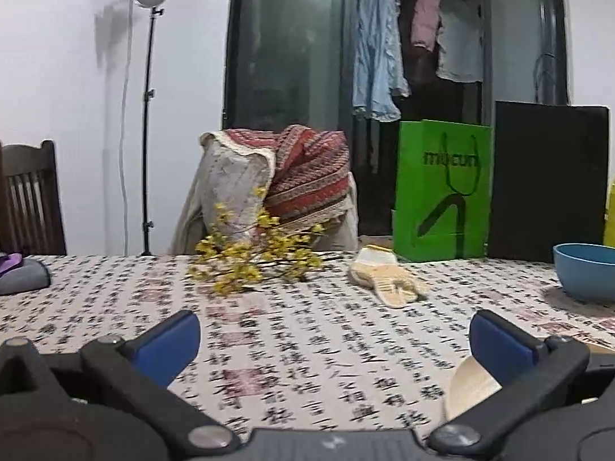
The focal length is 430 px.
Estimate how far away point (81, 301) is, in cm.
50.1
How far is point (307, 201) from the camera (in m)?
1.305
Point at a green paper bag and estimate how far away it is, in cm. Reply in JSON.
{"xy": [445, 161], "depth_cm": 80.0}
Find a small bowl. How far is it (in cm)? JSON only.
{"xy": [596, 273], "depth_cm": 53.0}
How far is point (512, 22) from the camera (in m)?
2.615
